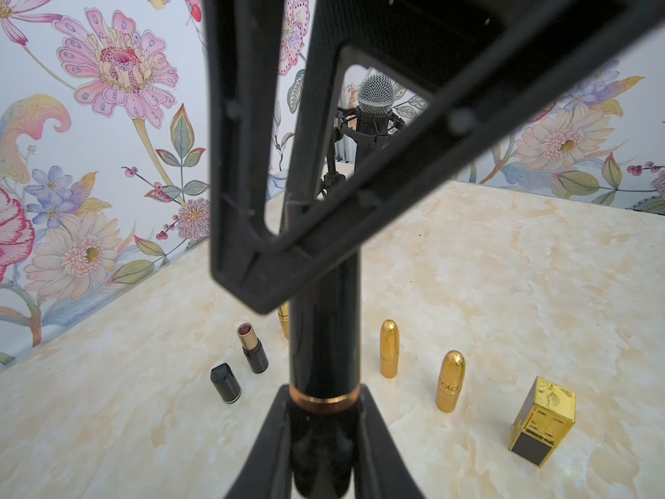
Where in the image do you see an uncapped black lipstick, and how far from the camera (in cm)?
(252,348), 30.3 cm

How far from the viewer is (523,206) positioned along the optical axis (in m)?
0.52

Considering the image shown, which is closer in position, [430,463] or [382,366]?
[430,463]

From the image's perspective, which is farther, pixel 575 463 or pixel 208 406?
pixel 208 406

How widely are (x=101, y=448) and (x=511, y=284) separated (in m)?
0.51

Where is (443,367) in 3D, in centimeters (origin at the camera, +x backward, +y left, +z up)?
(-24.6, -9.5, -9.5)

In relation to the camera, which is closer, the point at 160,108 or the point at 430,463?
the point at 430,463

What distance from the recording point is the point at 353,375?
0.07 meters

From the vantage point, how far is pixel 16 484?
0.26 meters

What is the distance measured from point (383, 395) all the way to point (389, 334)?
7.0 cm

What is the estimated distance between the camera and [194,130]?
1.680 feet

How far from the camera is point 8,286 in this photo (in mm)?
375

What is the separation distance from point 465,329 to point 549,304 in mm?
114

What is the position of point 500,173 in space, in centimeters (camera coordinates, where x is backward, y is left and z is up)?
(-63.6, -37.6, 16.0)

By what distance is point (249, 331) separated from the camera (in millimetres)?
298

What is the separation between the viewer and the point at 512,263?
41.5 centimetres

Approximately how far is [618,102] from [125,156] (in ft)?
2.69

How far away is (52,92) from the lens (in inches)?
13.98
